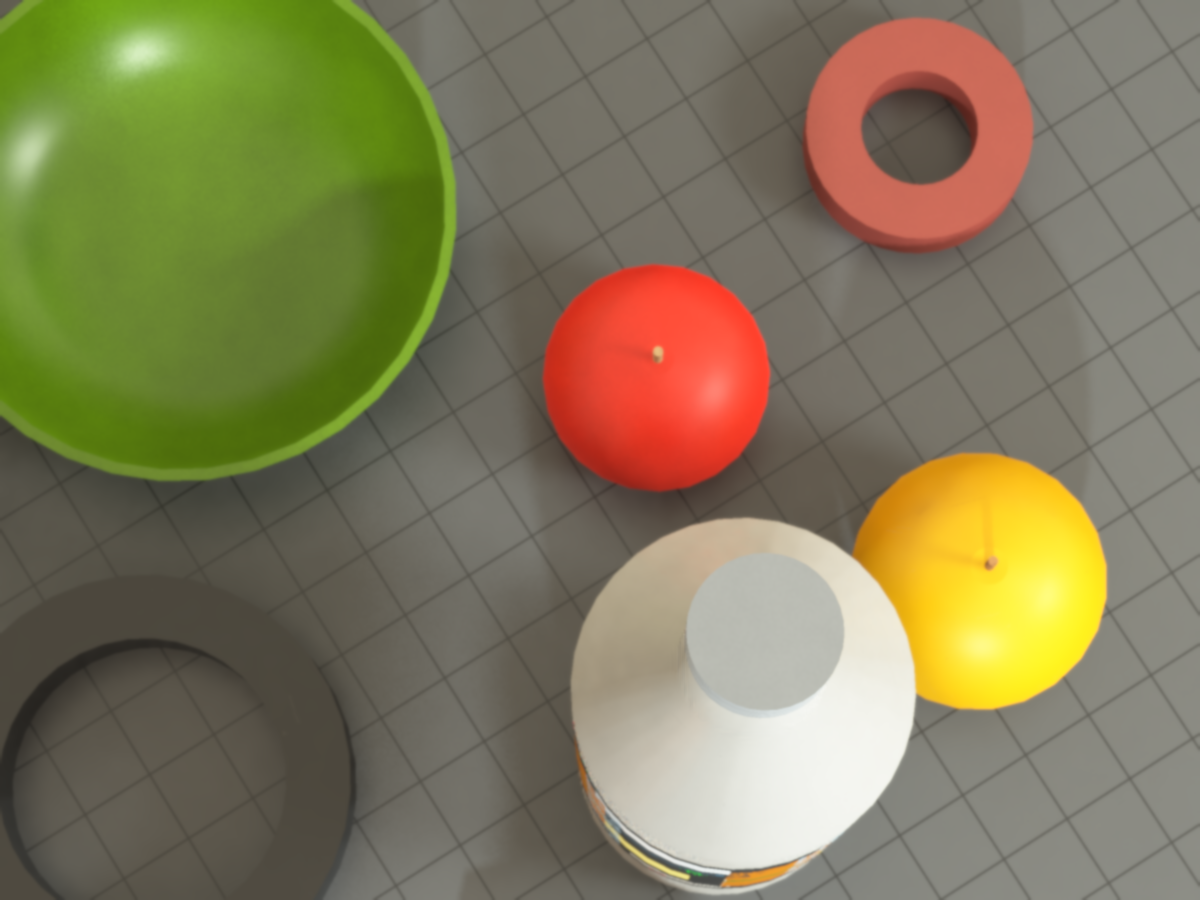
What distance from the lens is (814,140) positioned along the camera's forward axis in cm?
99.5

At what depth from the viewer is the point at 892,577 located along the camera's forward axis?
3.088 feet

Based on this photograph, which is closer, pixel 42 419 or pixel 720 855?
pixel 720 855

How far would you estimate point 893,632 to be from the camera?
31.44 inches

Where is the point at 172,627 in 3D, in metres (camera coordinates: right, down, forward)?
(-0.114, 0.047, 0.969)

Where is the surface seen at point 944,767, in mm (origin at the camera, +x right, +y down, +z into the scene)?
(93, 86, 987)

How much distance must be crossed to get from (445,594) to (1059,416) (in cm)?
17.5

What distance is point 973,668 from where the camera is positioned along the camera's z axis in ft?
3.08

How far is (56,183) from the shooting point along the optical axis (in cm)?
100.7

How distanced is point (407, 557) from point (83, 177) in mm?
139

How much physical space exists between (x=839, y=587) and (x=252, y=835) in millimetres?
258

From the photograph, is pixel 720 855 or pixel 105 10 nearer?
pixel 720 855

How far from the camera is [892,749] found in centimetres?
79.5

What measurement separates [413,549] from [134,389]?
0.288 feet

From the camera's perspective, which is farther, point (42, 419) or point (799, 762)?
point (42, 419)

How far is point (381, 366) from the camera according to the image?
977mm

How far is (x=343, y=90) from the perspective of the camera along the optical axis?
3.285 feet
